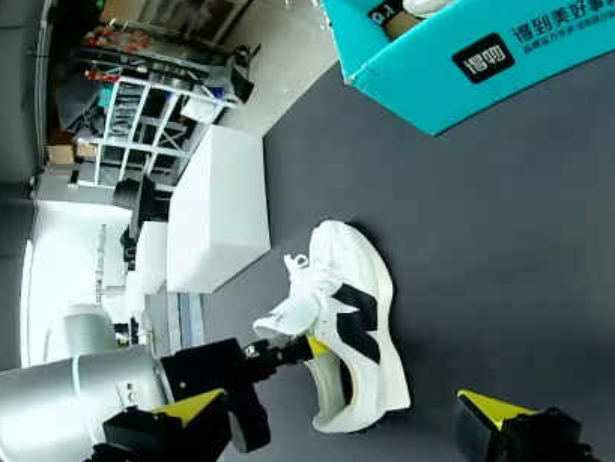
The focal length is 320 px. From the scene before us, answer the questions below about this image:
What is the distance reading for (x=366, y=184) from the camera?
470 millimetres

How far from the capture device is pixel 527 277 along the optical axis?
0.261m

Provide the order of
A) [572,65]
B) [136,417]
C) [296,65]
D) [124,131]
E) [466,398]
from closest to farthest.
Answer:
[136,417]
[466,398]
[572,65]
[296,65]
[124,131]

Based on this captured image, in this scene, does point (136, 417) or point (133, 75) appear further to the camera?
point (133, 75)

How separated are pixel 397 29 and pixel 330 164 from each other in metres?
0.279

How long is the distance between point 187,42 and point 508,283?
4068 mm

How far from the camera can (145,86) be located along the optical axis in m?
2.835

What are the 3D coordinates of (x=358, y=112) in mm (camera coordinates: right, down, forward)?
(82, -205, 510)

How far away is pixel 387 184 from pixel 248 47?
13.135 feet

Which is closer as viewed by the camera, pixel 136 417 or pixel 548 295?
pixel 136 417

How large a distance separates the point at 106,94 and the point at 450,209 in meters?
3.705

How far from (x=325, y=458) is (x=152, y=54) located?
379.7 cm

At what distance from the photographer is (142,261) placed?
5.003ft

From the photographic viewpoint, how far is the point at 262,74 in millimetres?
2978

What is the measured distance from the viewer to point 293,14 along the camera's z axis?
9.070ft

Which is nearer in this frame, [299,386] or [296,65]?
[299,386]

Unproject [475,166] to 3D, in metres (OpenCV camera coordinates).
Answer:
(0.193, -0.083, 0.329)

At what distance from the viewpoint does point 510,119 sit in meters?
0.297

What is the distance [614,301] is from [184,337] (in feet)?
4.523

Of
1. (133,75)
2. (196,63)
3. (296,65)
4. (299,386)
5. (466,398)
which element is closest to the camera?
(466,398)

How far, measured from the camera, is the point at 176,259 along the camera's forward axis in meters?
0.798

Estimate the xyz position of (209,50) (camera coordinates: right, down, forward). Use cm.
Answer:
(-122.8, -223.5, 329.1)

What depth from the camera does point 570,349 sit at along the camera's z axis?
0.207 metres
